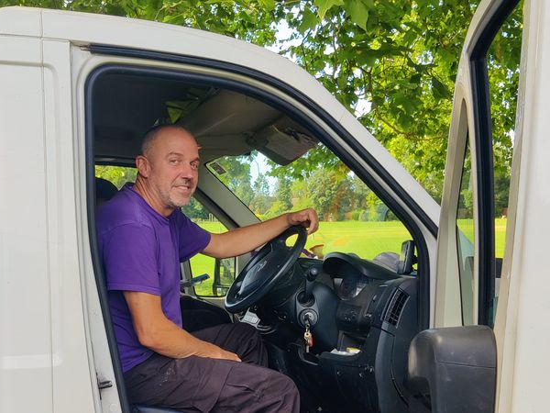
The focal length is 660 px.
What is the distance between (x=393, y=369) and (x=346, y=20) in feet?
11.3

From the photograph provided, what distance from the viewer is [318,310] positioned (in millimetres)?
2640

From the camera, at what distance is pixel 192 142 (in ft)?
7.78

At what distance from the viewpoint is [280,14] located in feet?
19.6

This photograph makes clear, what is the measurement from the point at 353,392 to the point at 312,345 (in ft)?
0.99

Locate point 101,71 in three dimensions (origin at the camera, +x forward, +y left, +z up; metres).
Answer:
(1.65, 0.43, 0.34)

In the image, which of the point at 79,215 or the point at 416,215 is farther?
the point at 416,215

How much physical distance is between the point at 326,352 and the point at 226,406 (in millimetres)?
664

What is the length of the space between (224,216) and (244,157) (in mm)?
466

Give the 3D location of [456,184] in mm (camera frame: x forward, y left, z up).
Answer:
(2069, -574, 68)

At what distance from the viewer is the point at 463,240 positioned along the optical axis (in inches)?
78.8

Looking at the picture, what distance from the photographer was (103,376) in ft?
5.32

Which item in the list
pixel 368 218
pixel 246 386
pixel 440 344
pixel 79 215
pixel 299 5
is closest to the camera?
pixel 440 344

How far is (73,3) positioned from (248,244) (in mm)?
2876

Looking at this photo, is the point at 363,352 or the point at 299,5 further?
the point at 299,5

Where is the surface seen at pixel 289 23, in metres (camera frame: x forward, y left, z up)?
(6.10, -0.13, 1.70)

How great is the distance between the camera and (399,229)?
2.36 meters

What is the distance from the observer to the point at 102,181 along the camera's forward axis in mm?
2946

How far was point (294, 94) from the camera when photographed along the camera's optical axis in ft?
6.19

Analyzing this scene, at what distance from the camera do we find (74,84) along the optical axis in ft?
5.25

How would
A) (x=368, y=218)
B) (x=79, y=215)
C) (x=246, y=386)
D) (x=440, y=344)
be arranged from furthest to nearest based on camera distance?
1. (x=368, y=218)
2. (x=246, y=386)
3. (x=79, y=215)
4. (x=440, y=344)

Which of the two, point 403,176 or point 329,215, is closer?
point 403,176

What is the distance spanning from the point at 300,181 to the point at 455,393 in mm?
2073
